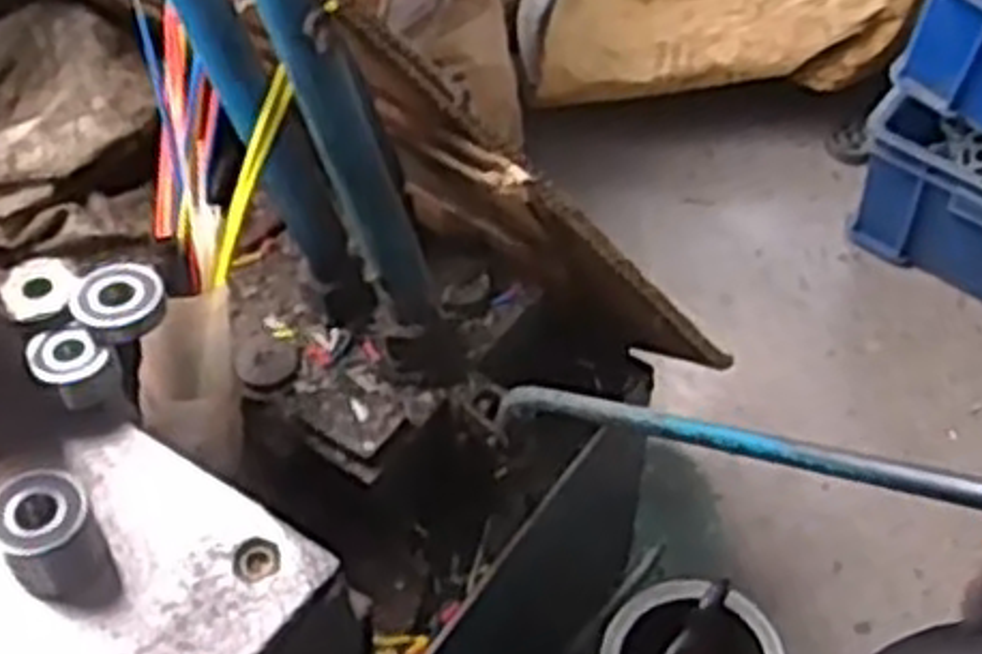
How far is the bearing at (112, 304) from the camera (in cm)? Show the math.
Endpoints: (69, 303), (167, 303)
Physical span ≈ 4.5 cm
Span in pixels = 167 - 69 = 98 px
Focal length ≈ 1320 px
Distance = focal length * physical span / span in pixels = 1320 * 4.5 / 98 = 60.6 cm
